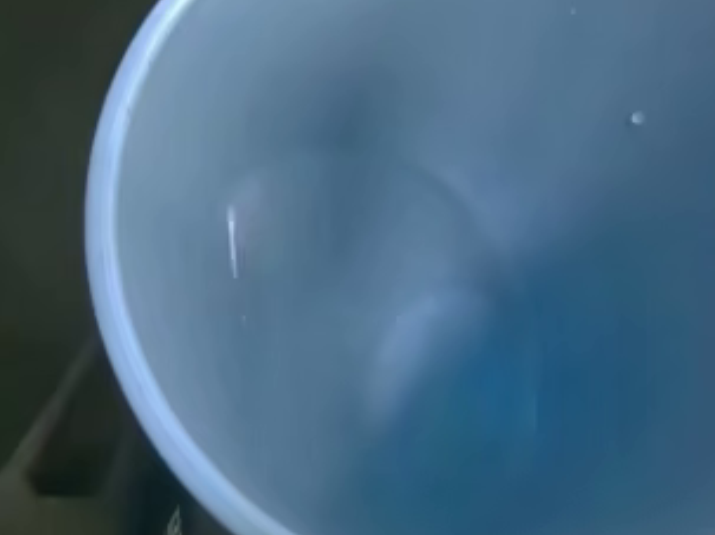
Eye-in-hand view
Work out how far pixel (31, 258) is from the camera's viewpoint. Use cm. Round it. Tell me briefly.
Answer: 26 centimetres, roughly.
Where along the depth axis is pixel (95, 69), counting from the camera? Use cm. Round it. Tell me briefly.
Answer: The camera is 28 centimetres from pixel (95, 69).
Guess how far pixel (12, 283) is from the lens. Use cm. Round it. Tell me briefly.
Answer: Depth: 25 centimetres.
I need the actual distance from pixel (93, 48) to pixel (12, 283), not the on-screen one. Use cm. Round it. Tell me briefly.
Answer: I'd say 9 centimetres.
